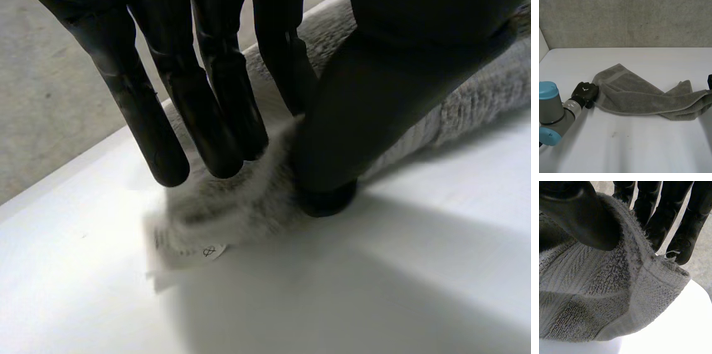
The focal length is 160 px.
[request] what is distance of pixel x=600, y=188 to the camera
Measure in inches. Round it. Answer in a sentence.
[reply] That's 27 inches.
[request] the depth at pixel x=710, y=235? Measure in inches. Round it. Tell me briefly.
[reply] About 24 inches from the camera.
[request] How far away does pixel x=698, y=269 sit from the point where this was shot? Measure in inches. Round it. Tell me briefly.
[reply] Estimated at 26 inches.
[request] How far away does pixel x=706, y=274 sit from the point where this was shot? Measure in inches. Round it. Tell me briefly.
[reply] Close to 26 inches.
